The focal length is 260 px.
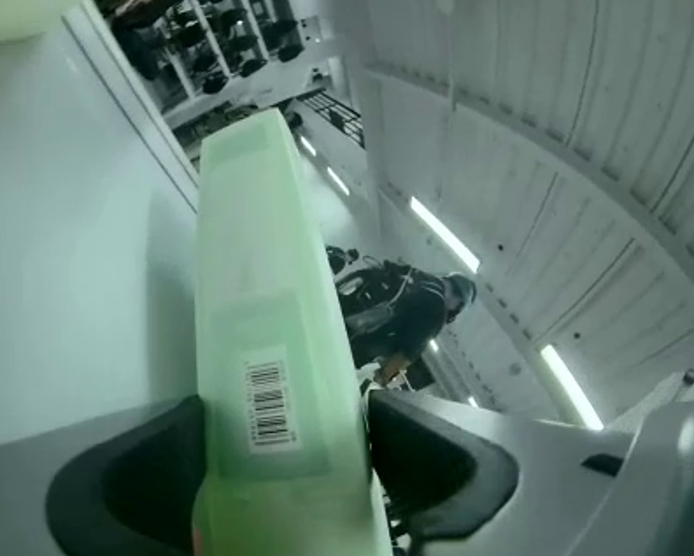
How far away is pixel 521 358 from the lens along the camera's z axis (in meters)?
3.016

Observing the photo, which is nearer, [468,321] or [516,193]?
[516,193]

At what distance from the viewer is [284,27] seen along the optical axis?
1914 mm

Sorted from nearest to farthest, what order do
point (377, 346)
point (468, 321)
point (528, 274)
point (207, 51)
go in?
point (377, 346), point (207, 51), point (528, 274), point (468, 321)

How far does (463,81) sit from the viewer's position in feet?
6.916

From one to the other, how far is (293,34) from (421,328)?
2877mm

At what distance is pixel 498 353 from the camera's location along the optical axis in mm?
3877

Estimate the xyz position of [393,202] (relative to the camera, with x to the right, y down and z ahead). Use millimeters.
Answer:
(824, -1289, 4564)

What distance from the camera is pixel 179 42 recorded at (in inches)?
62.15

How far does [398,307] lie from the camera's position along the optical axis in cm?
121.9

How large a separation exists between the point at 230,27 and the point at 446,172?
2.833 metres

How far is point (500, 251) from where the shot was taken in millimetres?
2939

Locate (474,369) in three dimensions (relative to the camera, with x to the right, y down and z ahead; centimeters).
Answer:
(246.4, 171.5, 492.9)

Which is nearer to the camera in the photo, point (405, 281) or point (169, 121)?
point (405, 281)

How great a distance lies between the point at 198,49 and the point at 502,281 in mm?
4108

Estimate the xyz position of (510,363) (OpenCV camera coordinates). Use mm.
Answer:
(2405, 1222, 3645)

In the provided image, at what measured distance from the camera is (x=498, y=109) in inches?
77.13

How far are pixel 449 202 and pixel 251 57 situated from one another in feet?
9.444

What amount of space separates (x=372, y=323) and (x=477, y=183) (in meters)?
2.369

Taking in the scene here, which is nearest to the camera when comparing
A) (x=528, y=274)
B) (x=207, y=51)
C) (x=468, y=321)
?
(x=207, y=51)

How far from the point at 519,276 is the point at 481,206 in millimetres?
866

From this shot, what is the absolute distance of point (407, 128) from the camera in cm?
335.3
